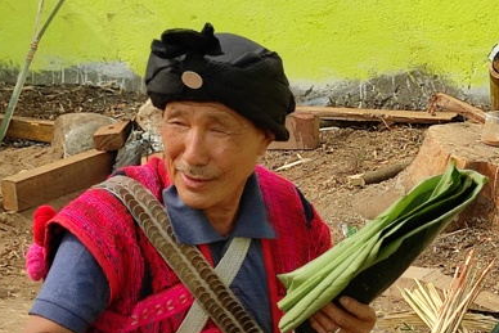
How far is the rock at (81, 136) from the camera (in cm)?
677.7
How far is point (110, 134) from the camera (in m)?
6.484
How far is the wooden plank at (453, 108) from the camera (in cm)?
678.5
